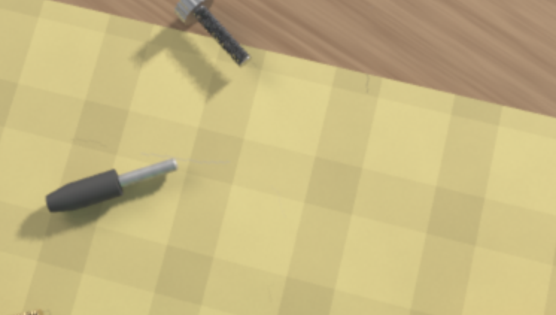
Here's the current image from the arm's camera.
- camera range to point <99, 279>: 21.2 cm.
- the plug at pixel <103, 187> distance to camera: 20.8 cm.
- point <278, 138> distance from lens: 22.0 cm.
